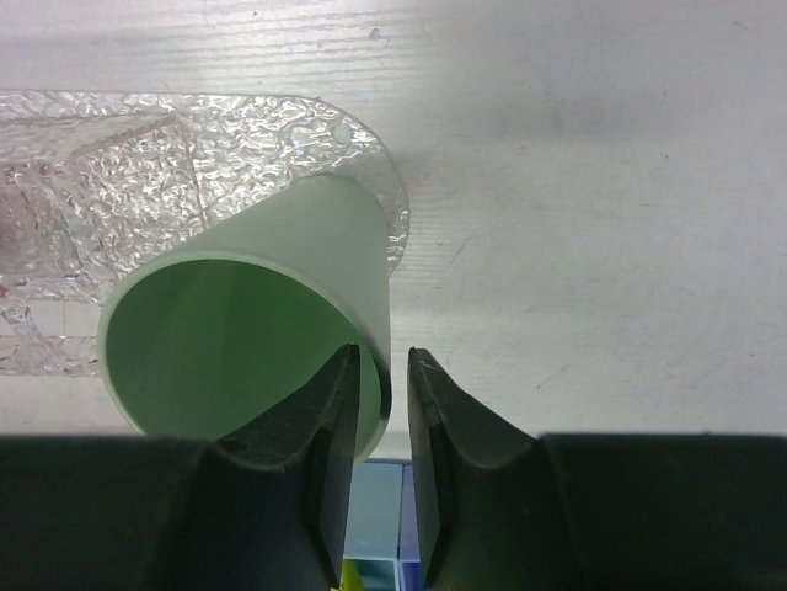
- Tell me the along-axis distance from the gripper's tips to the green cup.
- Around 3.2 cm.
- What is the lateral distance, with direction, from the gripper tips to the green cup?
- Left 6.3 cm.
